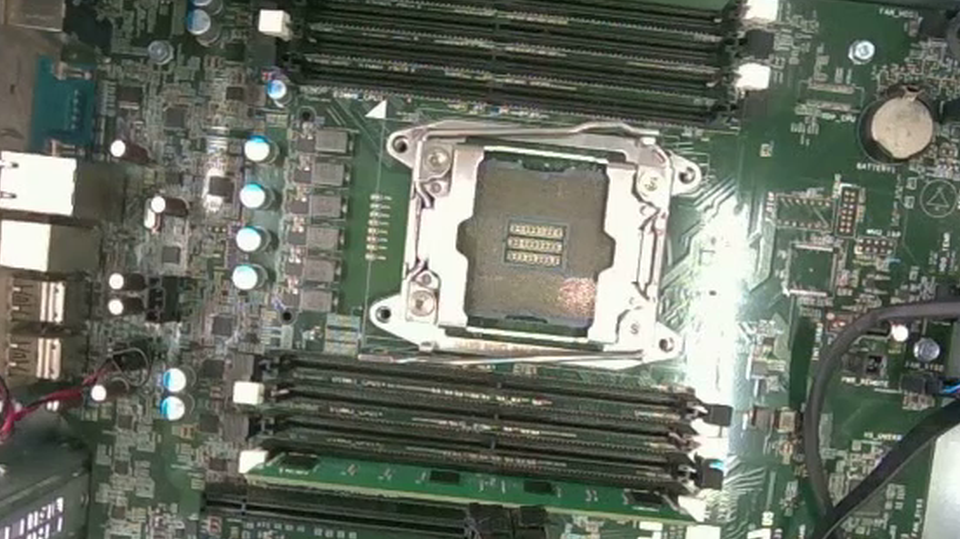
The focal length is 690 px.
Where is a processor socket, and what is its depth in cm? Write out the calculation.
Position in the image: (536, 232)
Opposite edges: (408, 227), (664, 252)
Apparent span = √((664 − 408)² + (252 − 227)²) = 257 px
Real span ≈ 8.4 cm
Depth = focal length × real span / apparent span = 690 × 8.4 / 257 = 22.6 cm
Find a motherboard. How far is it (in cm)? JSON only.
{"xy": [473, 230], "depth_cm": 22.4}
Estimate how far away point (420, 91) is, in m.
0.223
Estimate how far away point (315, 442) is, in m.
0.230
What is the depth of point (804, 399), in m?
0.230
